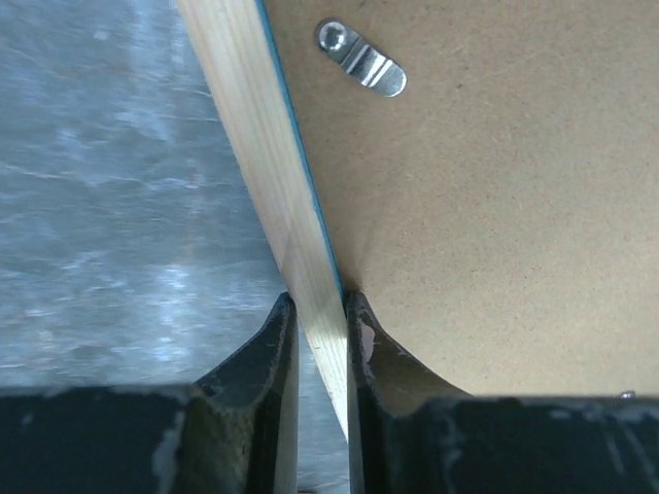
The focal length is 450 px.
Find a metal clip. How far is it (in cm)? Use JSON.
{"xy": [359, 59], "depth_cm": 10.7}
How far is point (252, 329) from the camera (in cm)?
17.2
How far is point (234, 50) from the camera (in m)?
0.10
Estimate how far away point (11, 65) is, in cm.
10.6
